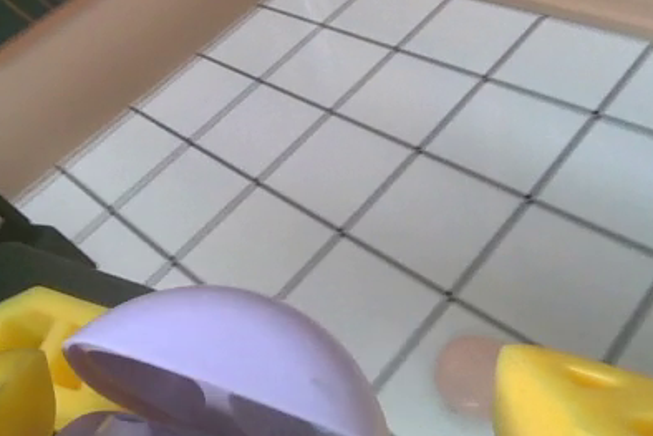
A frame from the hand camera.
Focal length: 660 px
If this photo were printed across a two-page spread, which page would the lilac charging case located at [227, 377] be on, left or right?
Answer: Left
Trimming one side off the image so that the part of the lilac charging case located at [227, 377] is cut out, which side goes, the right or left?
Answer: Left
